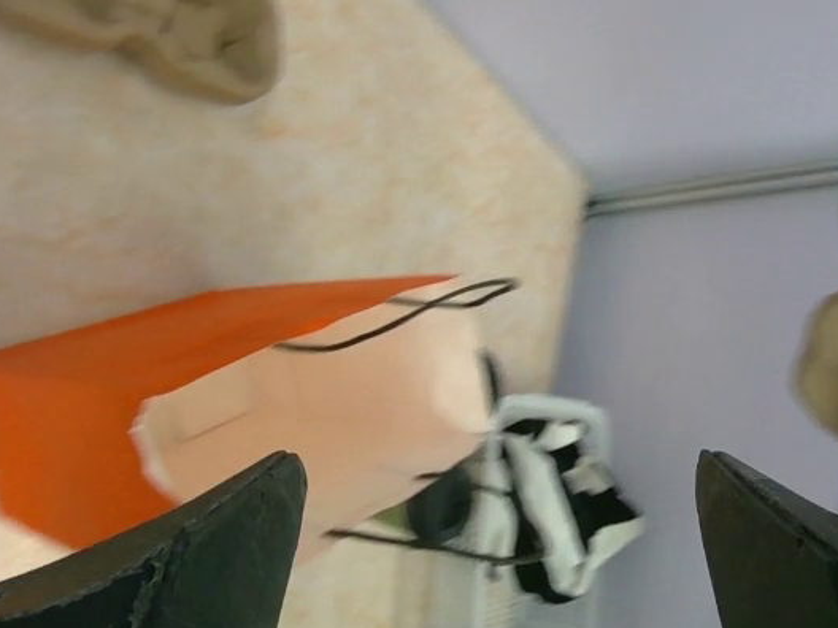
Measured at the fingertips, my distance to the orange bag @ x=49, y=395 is 0.286 m.
